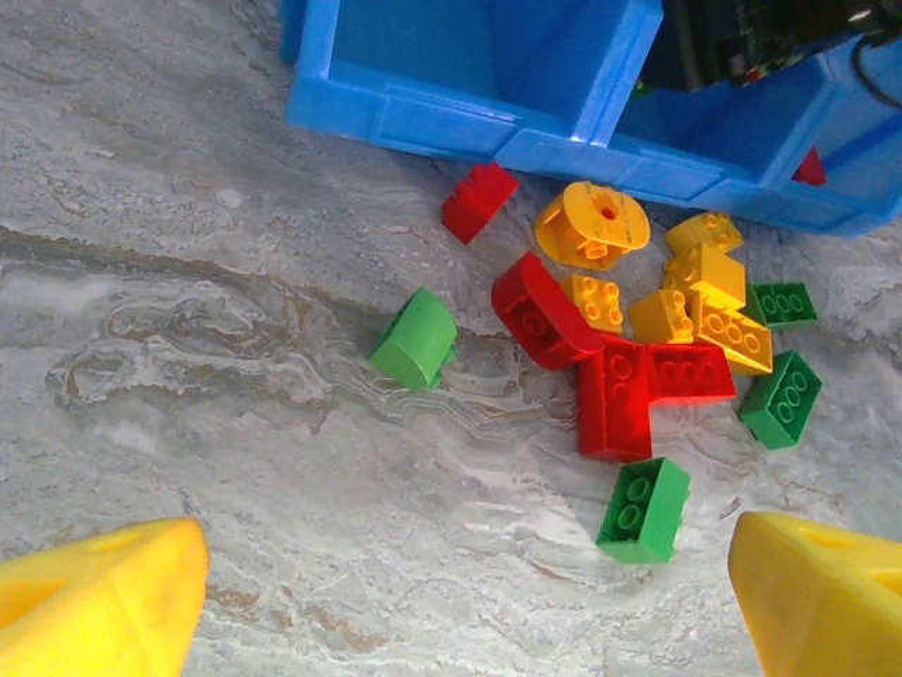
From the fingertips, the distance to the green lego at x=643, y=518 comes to 20.2 cm.
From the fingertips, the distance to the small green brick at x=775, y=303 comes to 36.9 cm.
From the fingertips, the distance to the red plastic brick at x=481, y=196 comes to 22.1 cm.
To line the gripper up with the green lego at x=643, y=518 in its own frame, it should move 8.7 cm right and 12.2 cm down.
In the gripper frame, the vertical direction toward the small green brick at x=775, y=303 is down.
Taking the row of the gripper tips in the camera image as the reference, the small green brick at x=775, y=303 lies above it.
